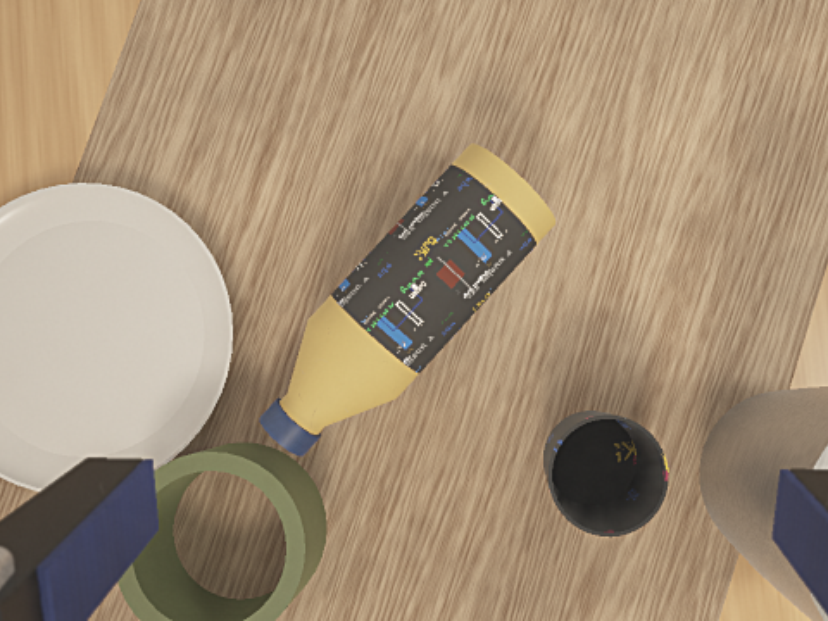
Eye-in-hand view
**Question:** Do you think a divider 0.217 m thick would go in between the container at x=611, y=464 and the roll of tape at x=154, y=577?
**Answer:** No.

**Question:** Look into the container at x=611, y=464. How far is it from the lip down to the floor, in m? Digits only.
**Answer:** 0.062

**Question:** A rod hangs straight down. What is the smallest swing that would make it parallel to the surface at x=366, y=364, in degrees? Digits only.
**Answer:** 69

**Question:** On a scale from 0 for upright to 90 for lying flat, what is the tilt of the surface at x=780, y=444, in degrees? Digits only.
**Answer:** 1

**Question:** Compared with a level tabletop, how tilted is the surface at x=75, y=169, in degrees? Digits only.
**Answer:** 4

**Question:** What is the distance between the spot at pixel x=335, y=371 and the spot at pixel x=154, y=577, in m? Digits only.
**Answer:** 0.144

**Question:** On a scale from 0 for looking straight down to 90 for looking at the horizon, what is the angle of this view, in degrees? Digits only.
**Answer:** 7

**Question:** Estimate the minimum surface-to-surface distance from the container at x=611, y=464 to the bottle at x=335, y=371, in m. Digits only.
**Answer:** 0.072

